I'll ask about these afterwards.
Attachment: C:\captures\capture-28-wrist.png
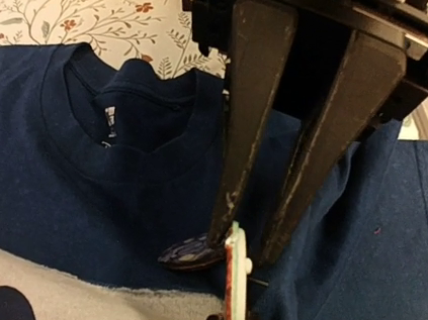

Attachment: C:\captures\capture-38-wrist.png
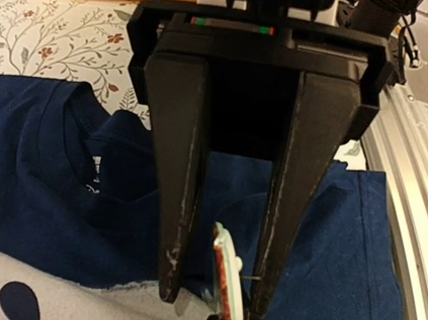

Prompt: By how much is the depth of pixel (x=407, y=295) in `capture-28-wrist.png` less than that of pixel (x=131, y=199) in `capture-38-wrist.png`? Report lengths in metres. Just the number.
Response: 0.050

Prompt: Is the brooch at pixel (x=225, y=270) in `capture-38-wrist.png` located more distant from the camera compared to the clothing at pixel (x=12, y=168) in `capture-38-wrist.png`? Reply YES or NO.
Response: NO.

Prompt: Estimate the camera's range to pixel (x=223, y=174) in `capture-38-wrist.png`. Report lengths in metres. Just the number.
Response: 0.249

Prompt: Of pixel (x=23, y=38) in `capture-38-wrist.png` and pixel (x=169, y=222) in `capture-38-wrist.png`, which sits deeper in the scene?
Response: pixel (x=23, y=38) in `capture-38-wrist.png`

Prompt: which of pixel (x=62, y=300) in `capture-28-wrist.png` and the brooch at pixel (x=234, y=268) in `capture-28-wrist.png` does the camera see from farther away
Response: pixel (x=62, y=300) in `capture-28-wrist.png`

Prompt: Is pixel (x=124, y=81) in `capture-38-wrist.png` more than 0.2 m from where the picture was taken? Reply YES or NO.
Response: YES.

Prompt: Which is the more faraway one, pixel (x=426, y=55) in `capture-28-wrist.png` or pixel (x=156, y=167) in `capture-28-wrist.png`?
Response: pixel (x=156, y=167) in `capture-28-wrist.png`

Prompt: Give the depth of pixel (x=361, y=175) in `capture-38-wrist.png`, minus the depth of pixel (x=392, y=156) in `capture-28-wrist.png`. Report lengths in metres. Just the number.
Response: 0.041

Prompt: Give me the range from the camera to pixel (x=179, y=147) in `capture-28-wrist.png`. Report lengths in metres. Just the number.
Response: 0.210

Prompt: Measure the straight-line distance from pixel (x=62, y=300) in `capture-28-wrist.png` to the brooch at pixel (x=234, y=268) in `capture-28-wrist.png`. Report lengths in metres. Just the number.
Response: 0.106

